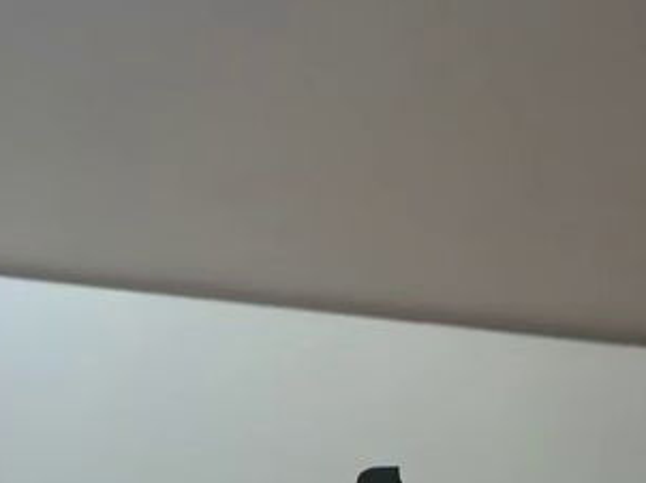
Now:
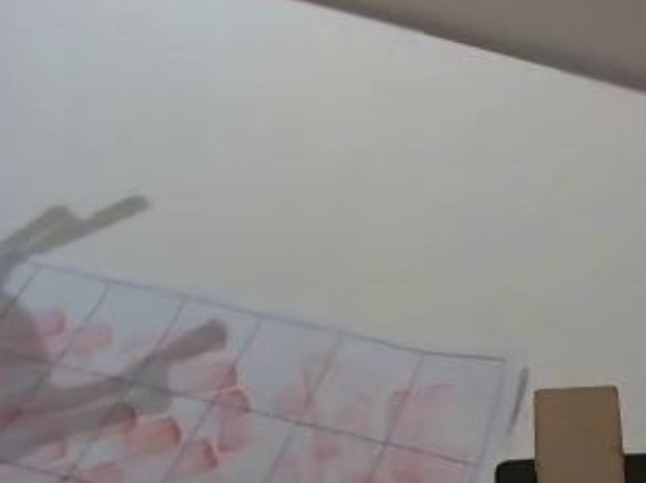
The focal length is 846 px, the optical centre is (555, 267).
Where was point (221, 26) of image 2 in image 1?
out of view
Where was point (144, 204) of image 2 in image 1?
out of view
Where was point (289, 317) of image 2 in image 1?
out of view
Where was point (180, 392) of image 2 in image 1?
out of view
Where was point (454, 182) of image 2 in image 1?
[189, 419]
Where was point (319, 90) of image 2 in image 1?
[63, 357]
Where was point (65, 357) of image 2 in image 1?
out of view
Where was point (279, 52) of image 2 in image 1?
[24, 329]
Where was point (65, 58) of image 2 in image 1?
out of view
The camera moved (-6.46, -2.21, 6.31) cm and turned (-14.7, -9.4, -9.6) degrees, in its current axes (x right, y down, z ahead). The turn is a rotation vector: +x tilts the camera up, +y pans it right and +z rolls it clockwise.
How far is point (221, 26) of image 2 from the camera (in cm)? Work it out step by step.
Match in image 1: out of view, so can't triangulate
Depth by eye ~ 43.4 cm
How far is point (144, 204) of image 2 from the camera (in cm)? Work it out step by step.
Match in image 1: out of view, so can't triangulate
Depth by eye ~ 35.8 cm
